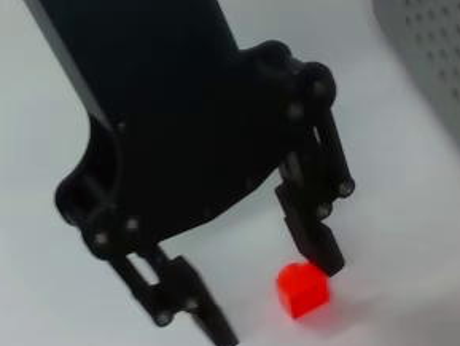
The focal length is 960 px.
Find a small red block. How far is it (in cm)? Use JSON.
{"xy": [304, 289], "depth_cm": 33.6}
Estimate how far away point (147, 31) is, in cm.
21.7
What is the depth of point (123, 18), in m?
0.214
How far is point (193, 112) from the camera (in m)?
0.232
